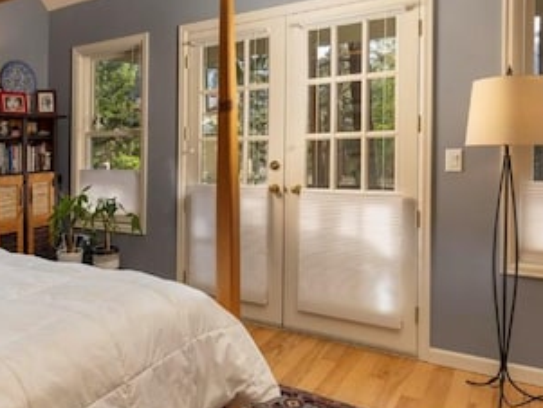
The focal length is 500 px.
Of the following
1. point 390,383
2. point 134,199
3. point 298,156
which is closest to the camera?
point 390,383

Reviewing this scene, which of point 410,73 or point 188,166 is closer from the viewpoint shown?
point 410,73

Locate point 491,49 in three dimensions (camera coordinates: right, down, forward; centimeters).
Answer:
(108, -80, 273)

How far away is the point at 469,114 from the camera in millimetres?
2521

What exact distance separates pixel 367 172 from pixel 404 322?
0.85 metres

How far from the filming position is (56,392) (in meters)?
1.04

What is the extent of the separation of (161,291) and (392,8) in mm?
2190

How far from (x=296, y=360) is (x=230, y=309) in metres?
1.27

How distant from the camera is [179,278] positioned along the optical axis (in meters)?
3.67

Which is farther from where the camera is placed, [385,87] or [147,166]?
[147,166]

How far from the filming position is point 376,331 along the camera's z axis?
3.12 m

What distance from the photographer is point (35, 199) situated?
3581 millimetres

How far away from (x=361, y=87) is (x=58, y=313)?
229 cm

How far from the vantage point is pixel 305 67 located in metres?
3.16

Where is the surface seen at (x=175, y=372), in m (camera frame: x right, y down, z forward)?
(-0.28, 0.47, 1.41)

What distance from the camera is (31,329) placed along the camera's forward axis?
3.83 ft

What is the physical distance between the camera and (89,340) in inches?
46.7

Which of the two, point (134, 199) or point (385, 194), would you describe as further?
point (134, 199)

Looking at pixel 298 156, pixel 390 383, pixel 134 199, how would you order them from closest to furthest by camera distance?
pixel 390 383
pixel 298 156
pixel 134 199

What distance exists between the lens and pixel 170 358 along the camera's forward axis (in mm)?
1405

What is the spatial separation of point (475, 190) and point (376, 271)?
0.69 m

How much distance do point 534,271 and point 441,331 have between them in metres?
0.55

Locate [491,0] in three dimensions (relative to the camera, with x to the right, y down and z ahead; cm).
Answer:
(108, -104, 270)
